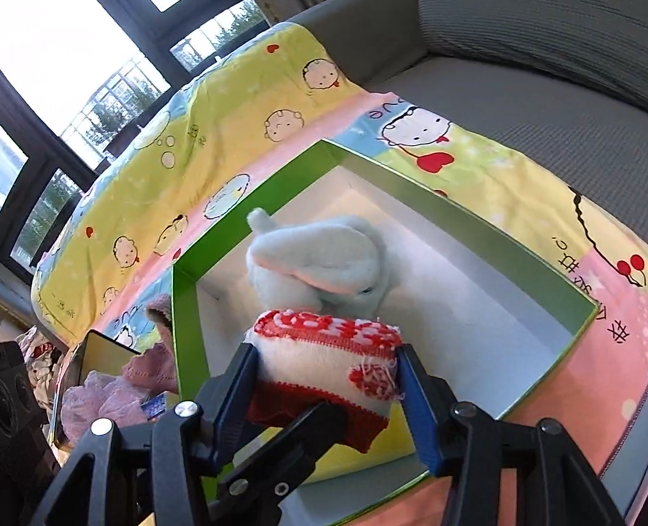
The spot at pixel (490, 123) has a depth from the camera of 30.2 cm.
From where the picture was taken, the spot at pixel (543, 146) is about 24.1 cm away.
Measured from the camera, the spot at pixel (329, 314) is 18.1 cm away.
The spot at pixel (569, 266) is at a depth of 16.1 cm.
